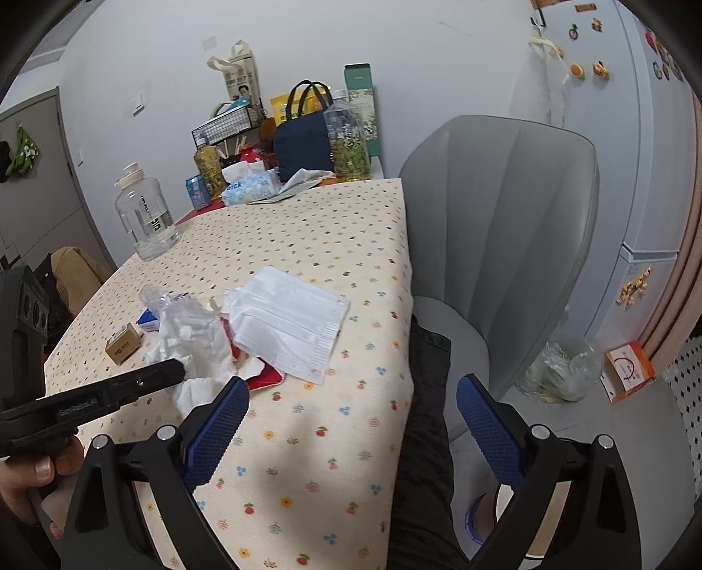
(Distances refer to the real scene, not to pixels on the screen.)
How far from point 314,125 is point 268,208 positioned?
266 mm

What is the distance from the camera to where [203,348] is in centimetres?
18.5

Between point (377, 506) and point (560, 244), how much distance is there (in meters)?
0.38

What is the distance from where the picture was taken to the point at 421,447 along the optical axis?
0.29m

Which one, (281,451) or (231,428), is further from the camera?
(281,451)

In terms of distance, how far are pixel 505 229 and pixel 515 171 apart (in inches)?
4.68

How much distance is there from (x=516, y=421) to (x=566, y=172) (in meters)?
0.41

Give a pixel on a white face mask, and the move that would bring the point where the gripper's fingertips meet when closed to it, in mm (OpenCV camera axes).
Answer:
(285, 324), offset (-54, -17, 84)

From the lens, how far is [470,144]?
1.550 feet

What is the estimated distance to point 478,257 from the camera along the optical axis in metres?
0.54

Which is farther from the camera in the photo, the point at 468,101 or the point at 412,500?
the point at 468,101

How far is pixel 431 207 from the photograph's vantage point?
0.58m

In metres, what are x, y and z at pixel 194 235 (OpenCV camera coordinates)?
(-0.358, -0.148, 0.527)

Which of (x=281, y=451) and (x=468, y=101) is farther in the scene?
(x=468, y=101)

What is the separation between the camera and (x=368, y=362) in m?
0.20

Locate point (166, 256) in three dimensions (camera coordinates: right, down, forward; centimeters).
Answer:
(-40.0, -9.5, 47.7)

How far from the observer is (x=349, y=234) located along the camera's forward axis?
14.78 inches

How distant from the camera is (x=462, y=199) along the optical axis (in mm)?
525
